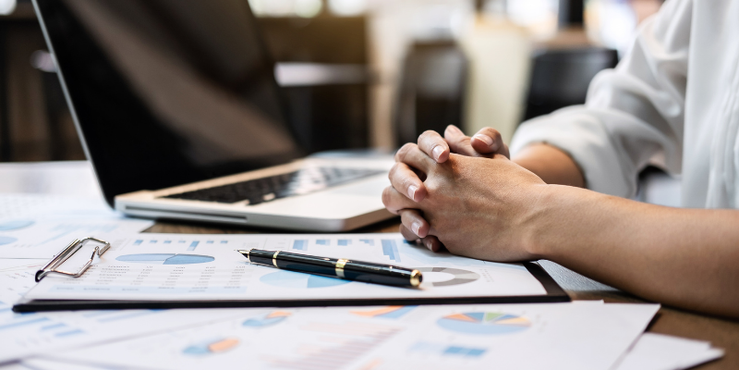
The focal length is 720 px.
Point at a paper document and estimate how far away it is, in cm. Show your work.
Location: (259, 282)
Opposite edges: (44, 278), (539, 282)
Apparent size = sqrt((539 - 44)^2 + (282 - 278)^2) = 495 px
Physical size: about 30.6 cm
Distance from the camera = focal length * physical size / apparent size = 720 * 30.6 / 495 = 44.5 cm
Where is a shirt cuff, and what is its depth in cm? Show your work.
Location: (581, 148)
Opposite edges: (534, 118), (636, 183)
Apparent size = sqrt((636 - 534)^2 + (183 - 118)^2) = 121 px
Physical size: about 11.9 cm
Distance from the camera = focal length * physical size / apparent size = 720 * 11.9 / 121 = 70.8 cm
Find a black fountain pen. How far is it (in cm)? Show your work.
Location: (336, 267)
Opposite edges: (238, 251), (421, 280)
Apparent size = sqrt((421 - 238)^2 + (280 - 251)^2) = 185 px
Physical size: about 11.1 cm
Distance from the camera = focal length * physical size / apparent size = 720 * 11.1 / 185 = 43.2 cm
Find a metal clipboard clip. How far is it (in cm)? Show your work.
Location: (68, 254)
Opposite edges: (36, 276), (106, 241)
Apparent size = sqrt((106 - 36)^2 + (276 - 241)^2) = 78 px
Physical size: about 5.0 cm
Distance from the camera = focal length * physical size / apparent size = 720 * 5.0 / 78 = 46.2 cm
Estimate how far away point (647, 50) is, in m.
0.740
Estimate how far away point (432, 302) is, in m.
0.399
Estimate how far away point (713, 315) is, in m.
0.399
